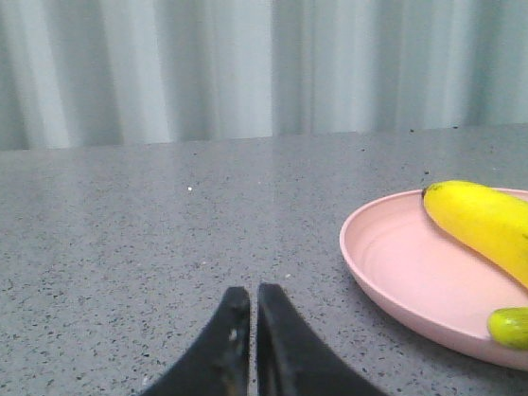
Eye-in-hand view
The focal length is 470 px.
**Question:** For this image, determine the depth of the pink plate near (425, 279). In millimetres, please. Number only.
**Answer:** 300

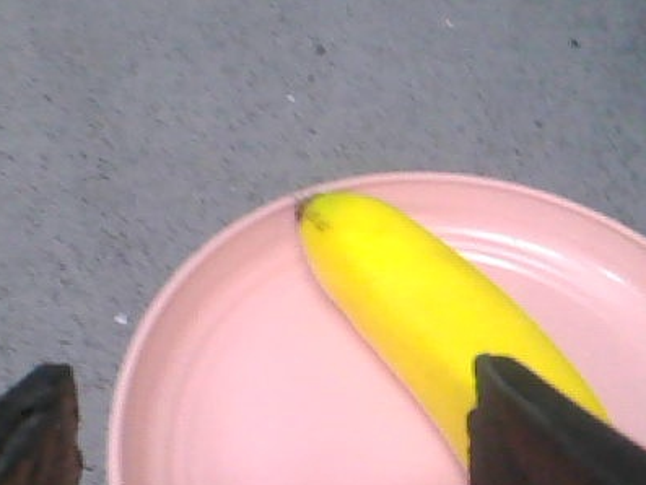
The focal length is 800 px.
**Question:** For this image, determine the depth of the banana near (410, 295). In millimetres, please. Number only.
**Answer:** 248

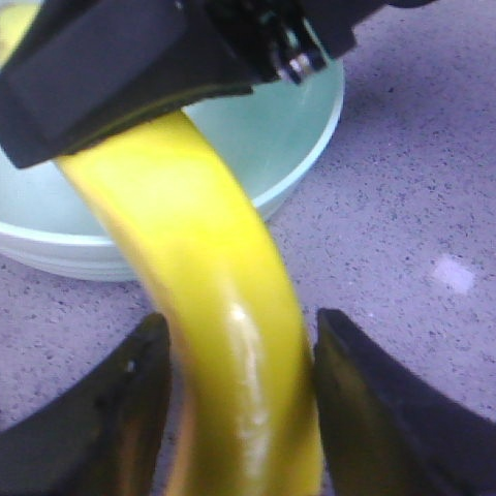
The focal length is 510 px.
**Question:** For this image, determine the depth of the green bowl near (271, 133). In millimetres, please. Number only.
**Answer:** 281

